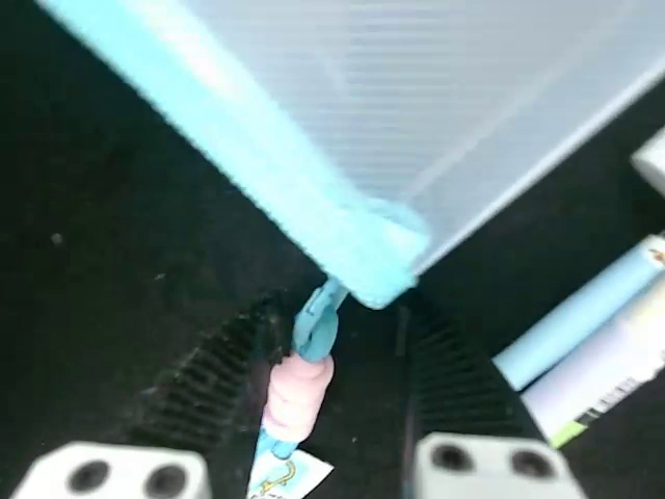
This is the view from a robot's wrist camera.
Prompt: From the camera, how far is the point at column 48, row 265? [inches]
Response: Roughly 5.1 in

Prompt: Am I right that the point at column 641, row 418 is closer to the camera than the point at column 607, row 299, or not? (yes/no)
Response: No

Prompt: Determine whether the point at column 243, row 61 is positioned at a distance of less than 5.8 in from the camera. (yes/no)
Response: Yes

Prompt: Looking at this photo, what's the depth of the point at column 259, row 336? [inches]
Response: Roughly 4.3 in

